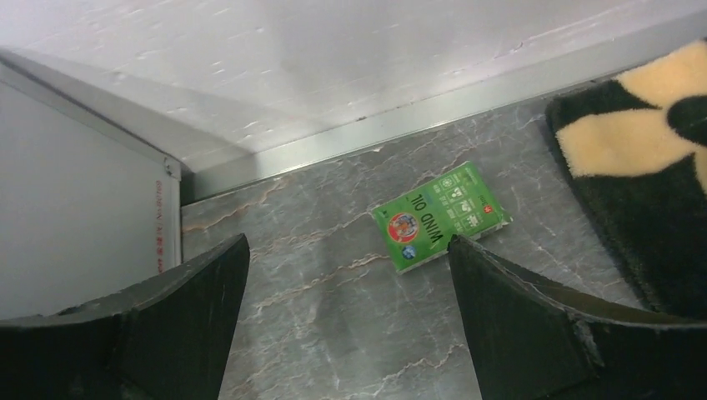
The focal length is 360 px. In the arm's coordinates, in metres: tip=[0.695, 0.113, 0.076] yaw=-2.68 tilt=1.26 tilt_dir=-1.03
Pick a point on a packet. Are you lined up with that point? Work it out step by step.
Packet: at (450, 207)
Spot straight below the gripper: (371, 264)
Error right in the picture ≈ 0.043 m
Error up in the picture ≈ 0.022 m
Picture right, in the arm's axes = (cos(yaw), sin(yaw)) = (cos(-2.68), sin(-2.68)) = (-0.895, -0.445)
Picture up, in the arm's axes = (-sin(yaw), cos(yaw)) = (0.445, -0.895)
Move = error right × picture right + error up × picture up = 0.043 × (-0.895, -0.445) + 0.022 × (0.445, -0.895) = (-0.029, -0.039) m
Target = tip + move = (0.695, 0.113) + (-0.029, -0.039) = (0.666, 0.074) m
Distance to move = √((-0.029)² + (-0.039)²) = 0.049 m
Lined up (within 0.02 m)? 0.049 ≥ 0.02, so no
